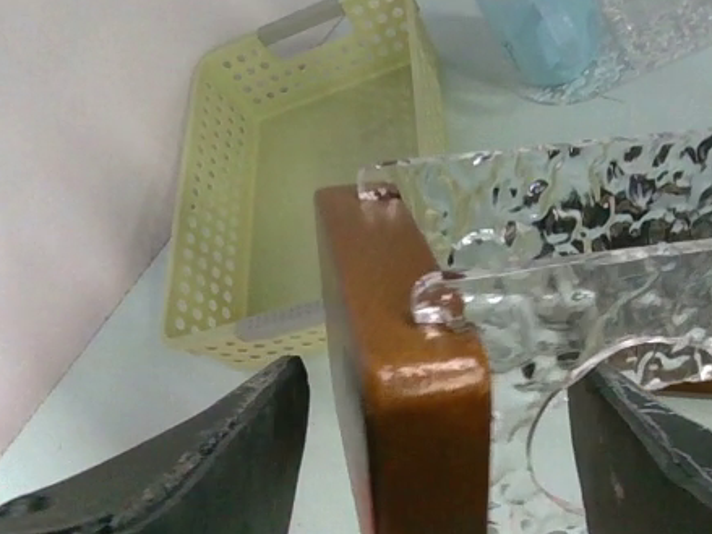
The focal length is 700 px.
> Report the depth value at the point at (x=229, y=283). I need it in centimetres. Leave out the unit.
58.0
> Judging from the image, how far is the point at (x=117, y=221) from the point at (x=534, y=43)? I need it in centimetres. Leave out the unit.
40.0
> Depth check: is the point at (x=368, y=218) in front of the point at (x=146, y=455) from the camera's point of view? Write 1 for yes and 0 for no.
0
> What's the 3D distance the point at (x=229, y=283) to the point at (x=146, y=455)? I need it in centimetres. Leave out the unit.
49.1
